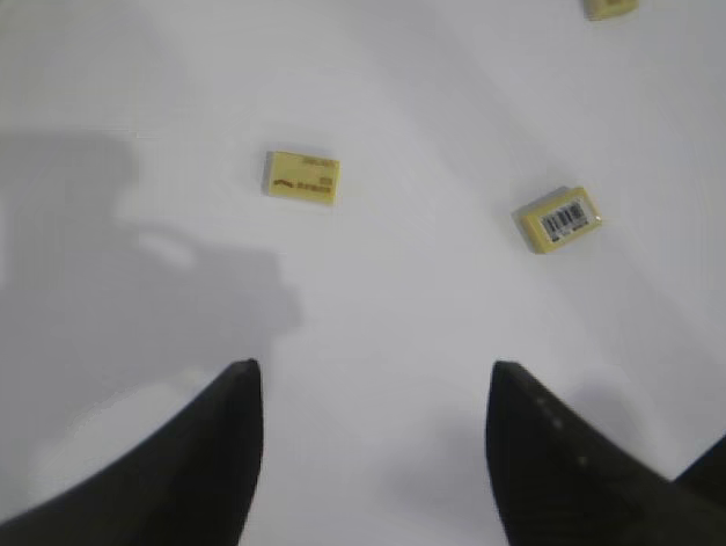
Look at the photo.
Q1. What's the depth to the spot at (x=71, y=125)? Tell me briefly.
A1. Depth: 10.6 inches.

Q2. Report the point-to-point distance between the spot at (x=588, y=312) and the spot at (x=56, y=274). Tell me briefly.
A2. The distance is about 10.1 inches.

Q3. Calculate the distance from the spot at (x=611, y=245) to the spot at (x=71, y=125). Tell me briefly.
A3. roughly 10.6 inches

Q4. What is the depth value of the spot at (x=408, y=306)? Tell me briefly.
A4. Around 11.0 inches.

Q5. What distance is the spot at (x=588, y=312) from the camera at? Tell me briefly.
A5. 11.3 inches or so.

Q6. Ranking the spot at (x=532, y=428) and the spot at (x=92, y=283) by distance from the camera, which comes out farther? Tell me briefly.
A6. The more distant is the spot at (x=92, y=283).

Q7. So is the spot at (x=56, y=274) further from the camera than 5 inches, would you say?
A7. Yes.

